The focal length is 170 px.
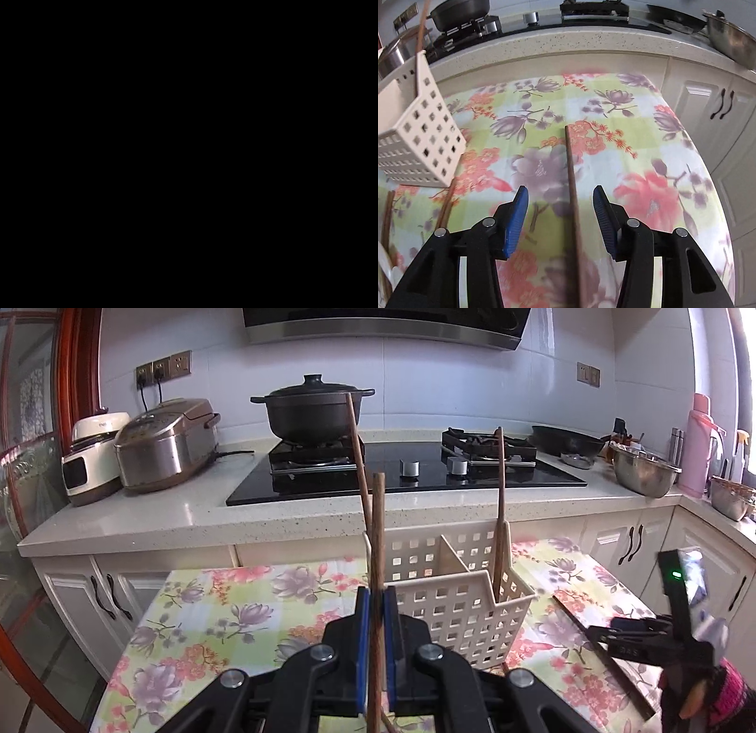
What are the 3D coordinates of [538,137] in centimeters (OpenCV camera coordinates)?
(-3.6, -2.1, 21.2)

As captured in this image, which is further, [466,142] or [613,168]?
[466,142]

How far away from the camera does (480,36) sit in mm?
372

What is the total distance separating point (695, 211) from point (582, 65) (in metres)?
0.313

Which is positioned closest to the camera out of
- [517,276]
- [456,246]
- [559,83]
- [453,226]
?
[456,246]

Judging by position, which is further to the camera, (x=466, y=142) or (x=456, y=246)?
(x=466, y=142)

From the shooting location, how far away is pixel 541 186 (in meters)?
0.168

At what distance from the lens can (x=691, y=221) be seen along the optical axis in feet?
0.416

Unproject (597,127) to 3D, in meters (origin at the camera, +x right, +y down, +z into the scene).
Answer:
(0.040, -0.034, 0.216)

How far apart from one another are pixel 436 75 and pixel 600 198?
0.405m

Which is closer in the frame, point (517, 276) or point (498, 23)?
point (517, 276)

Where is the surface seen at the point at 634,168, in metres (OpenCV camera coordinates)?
(0.074, 0.016, 0.173)

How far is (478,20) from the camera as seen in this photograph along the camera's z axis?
36.7 cm

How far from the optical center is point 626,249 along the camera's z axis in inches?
2.65

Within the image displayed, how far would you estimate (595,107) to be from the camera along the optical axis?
0.244 m

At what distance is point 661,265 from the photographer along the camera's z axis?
10.6 cm

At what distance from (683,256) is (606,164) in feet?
0.440

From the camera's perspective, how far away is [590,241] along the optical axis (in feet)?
0.427

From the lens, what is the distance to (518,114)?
0.813 feet

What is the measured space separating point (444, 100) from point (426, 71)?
26.5 cm

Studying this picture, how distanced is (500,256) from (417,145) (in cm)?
13.4

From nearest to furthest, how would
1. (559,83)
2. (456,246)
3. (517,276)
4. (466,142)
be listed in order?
(456,246), (517,276), (466,142), (559,83)

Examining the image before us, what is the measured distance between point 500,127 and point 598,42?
22.6 centimetres
